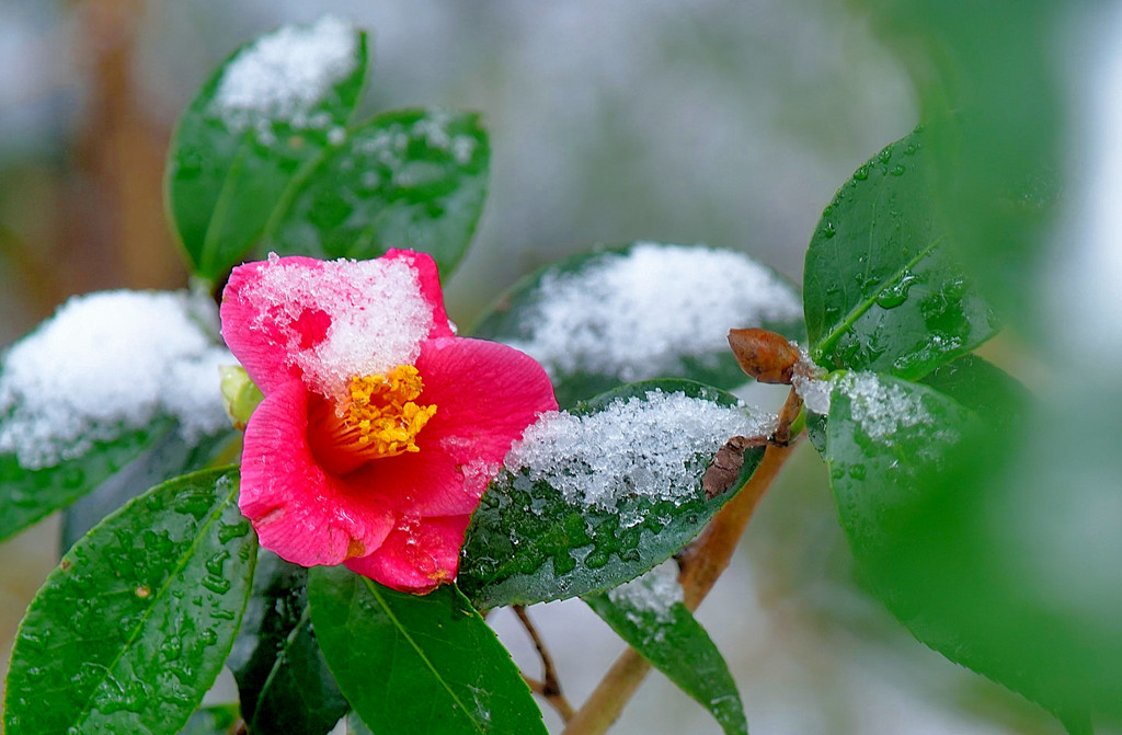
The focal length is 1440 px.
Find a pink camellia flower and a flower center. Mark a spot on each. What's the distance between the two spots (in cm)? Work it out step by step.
Pink camellia flower: pixel (370, 415), depth ≈ 21.5 cm
Flower center: pixel (373, 420), depth ≈ 21.5 cm
Gap in the image plane ≈ 0.1 cm
Depth gap = 21.5 - 21.5 = 0.0 cm
Distance = √(gap in the image plane² + depth gap²) = √(0.1² + 0.0²) = 0.1 cm
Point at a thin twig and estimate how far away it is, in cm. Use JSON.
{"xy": [547, 670], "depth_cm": 26.8}
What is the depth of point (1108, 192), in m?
0.147
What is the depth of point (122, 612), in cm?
21.7
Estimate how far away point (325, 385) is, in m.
0.216
